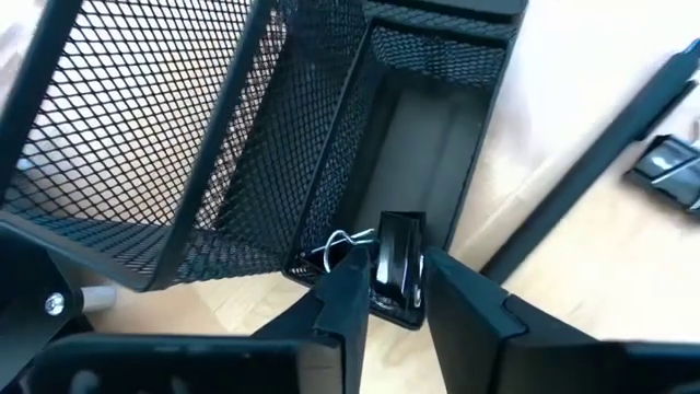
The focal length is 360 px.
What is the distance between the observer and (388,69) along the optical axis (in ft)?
0.564

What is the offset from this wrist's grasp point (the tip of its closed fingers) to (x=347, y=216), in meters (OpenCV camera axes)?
(-0.013, -0.012, 0.055)

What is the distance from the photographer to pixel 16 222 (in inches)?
3.10

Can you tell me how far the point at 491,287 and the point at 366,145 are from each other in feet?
0.345

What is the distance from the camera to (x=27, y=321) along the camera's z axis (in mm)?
170

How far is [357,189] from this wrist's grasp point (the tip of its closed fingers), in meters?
0.062

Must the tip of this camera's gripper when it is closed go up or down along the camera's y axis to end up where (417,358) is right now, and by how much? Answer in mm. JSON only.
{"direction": "down", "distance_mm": 48}

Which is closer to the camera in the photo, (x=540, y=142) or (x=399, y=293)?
(x=399, y=293)

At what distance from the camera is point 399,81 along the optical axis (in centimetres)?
17.0

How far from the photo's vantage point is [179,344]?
34mm

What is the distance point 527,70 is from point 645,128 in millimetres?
52

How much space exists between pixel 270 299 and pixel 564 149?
147 millimetres

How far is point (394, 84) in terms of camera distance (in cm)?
17.0

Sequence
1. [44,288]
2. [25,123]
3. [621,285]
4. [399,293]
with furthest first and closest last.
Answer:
[44,288], [621,285], [399,293], [25,123]

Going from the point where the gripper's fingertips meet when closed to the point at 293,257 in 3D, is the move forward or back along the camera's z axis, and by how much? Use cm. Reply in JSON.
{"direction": "forward", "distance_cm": 2.9}

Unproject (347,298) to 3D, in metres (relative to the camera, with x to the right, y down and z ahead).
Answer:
(-0.001, 0.020, 0.072)

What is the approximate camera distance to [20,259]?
179 millimetres

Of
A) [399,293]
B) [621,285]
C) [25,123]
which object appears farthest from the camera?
[621,285]

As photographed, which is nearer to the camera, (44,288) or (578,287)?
(578,287)

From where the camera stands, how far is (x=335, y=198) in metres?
0.161

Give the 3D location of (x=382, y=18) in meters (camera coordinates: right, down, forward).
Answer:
(0.011, -0.069, 0.134)

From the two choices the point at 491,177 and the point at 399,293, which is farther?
the point at 491,177

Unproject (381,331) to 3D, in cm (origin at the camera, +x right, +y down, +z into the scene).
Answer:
(1.2, 5.7, 15.4)

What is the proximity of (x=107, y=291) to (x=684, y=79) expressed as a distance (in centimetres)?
28.1

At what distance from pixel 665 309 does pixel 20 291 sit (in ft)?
0.940

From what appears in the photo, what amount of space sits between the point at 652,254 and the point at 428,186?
9.0 cm

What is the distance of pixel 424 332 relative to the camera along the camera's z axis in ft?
0.494
